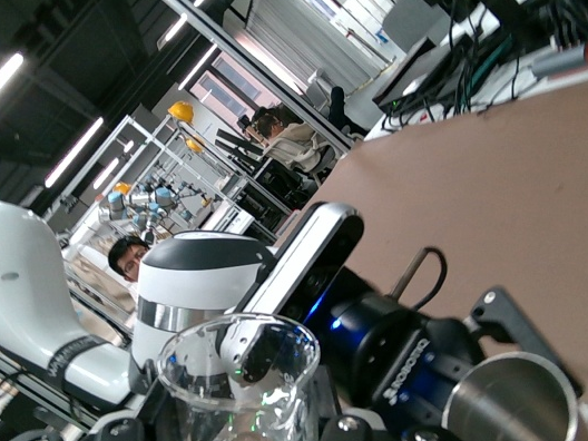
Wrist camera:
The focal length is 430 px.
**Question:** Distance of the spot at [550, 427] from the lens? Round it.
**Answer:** 16 centimetres

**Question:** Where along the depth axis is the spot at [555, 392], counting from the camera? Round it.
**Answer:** 17 centimetres

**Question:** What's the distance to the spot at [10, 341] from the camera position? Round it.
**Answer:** 36 centimetres

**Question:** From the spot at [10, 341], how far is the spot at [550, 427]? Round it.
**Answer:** 40 centimetres

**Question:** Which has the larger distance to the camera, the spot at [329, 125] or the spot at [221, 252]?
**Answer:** the spot at [329, 125]

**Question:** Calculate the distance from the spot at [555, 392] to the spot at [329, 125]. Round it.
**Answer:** 121 centimetres

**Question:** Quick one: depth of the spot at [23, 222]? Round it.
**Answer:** 41 centimetres

